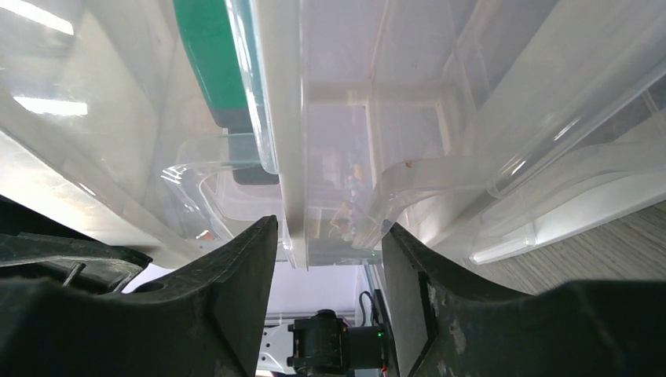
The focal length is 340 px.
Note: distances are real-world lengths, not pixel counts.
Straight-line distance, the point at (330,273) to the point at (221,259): 30.8 inches.
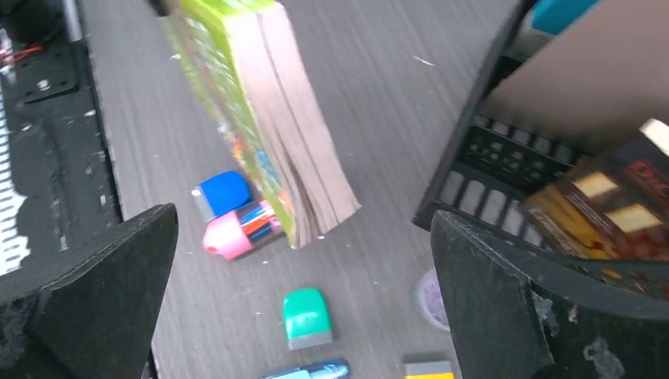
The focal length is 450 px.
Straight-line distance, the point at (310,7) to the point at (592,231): 15.4 inches.
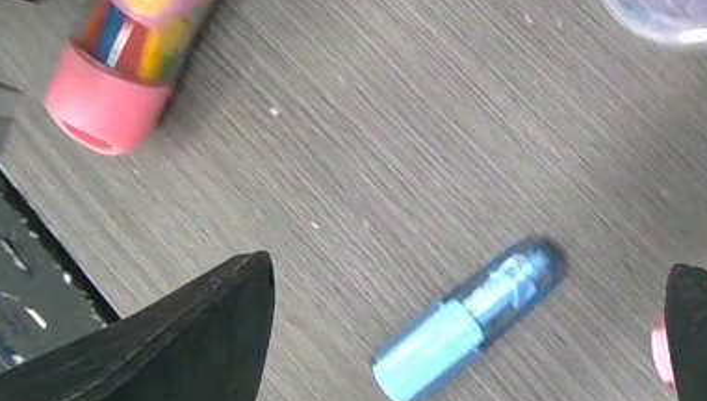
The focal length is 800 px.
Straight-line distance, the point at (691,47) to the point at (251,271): 5.6 inches.
